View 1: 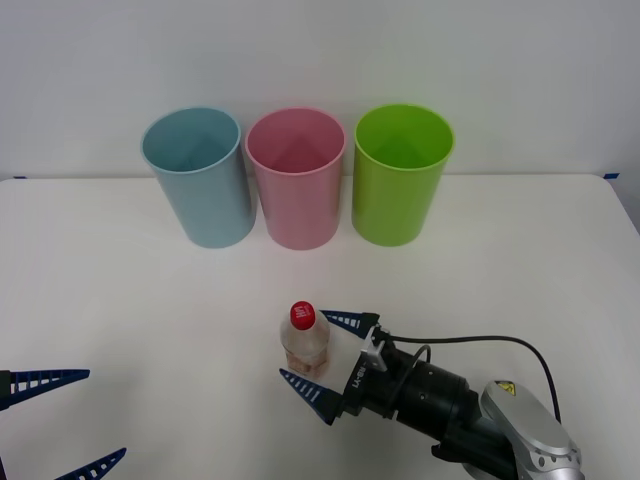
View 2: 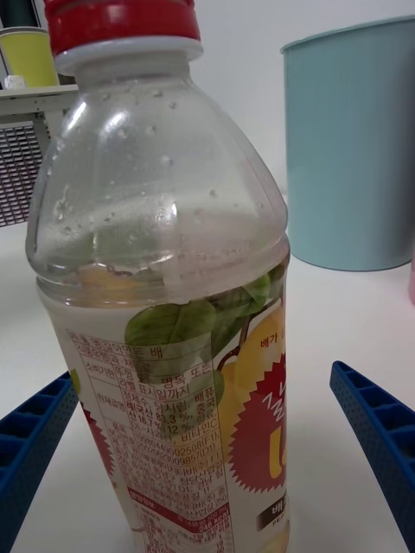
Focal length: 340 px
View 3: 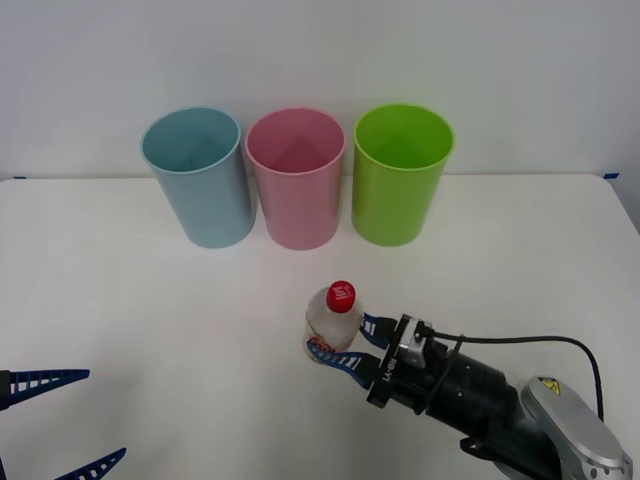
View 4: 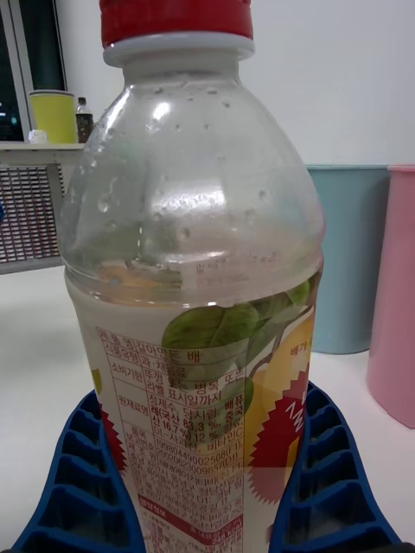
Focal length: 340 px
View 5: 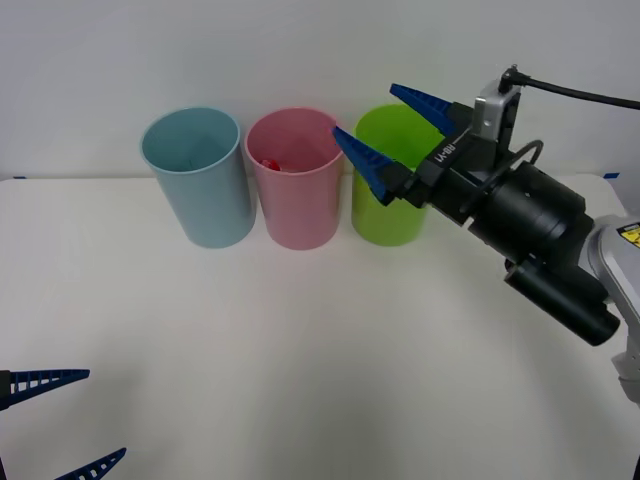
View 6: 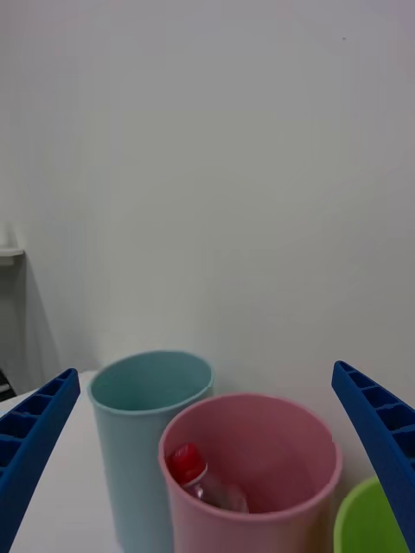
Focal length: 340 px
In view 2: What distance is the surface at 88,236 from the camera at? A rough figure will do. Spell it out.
Sixty-four millimetres.

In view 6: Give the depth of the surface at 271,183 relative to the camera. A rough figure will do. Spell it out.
Four hundred thirty-one millimetres.

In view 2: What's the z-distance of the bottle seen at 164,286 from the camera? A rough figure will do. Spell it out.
Sixty-five millimetres.

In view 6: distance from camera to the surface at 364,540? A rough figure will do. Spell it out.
Two hundred fifty millimetres.

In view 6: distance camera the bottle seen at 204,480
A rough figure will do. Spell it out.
Three hundred thirty-three millimetres.

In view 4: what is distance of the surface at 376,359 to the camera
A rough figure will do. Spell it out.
Three hundred twenty-eight millimetres.

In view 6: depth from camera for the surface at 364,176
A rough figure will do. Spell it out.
Three hundred fifty millimetres.

